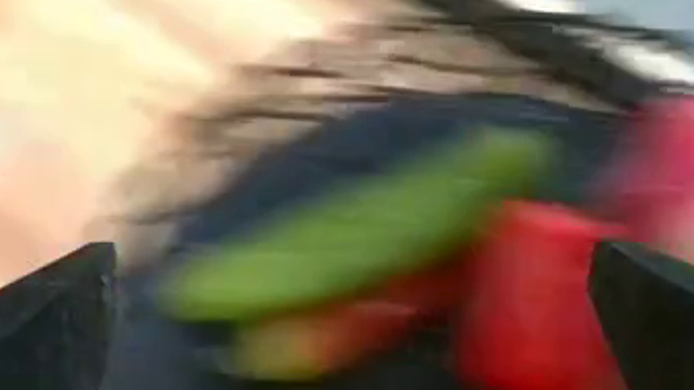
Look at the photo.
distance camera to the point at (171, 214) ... 35.8 cm
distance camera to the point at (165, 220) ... 35.7 cm
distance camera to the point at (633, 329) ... 9.8 cm
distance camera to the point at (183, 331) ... 33.7 cm
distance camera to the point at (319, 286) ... 28.6 cm
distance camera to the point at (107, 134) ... 37.7 cm
